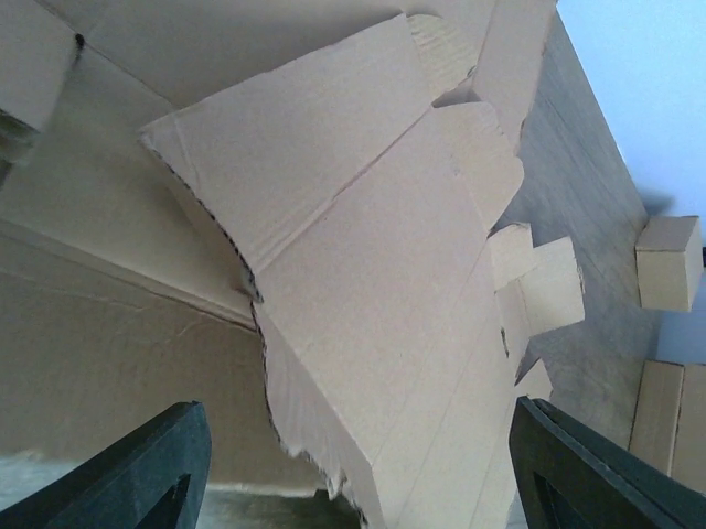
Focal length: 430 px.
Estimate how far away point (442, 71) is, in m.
0.258
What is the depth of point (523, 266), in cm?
31.1
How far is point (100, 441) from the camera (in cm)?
10.9
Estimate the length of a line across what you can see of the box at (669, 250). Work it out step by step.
Physical size ≈ 14.1 cm
Edges: (668, 217), (671, 309)
Size in pixels = √((671 − 668)² + (309 − 217)²) = 92 px
